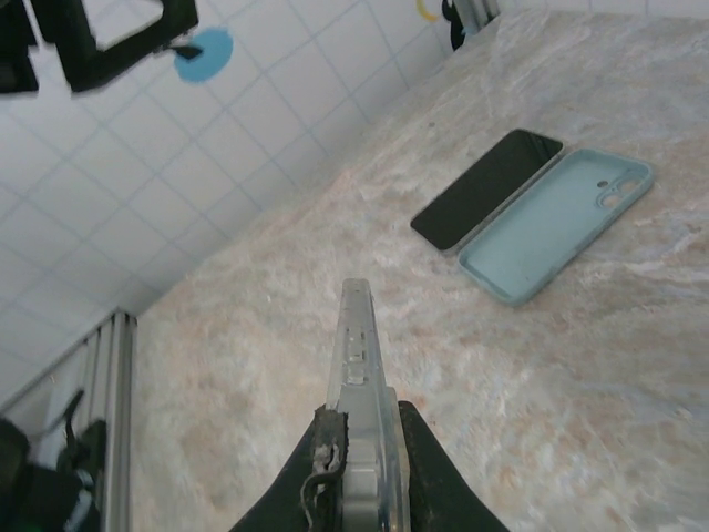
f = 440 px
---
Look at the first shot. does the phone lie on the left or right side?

Right.

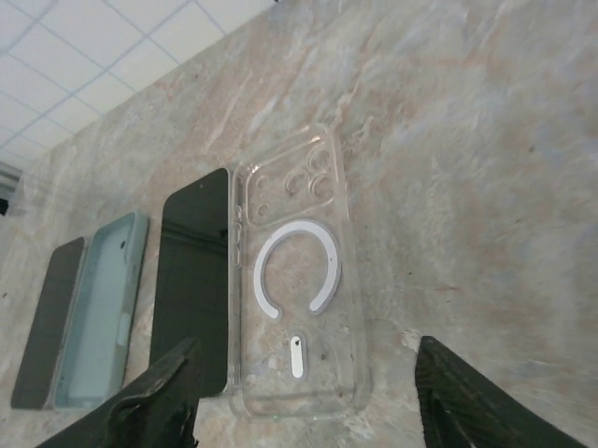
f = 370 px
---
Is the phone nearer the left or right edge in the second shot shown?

Left.

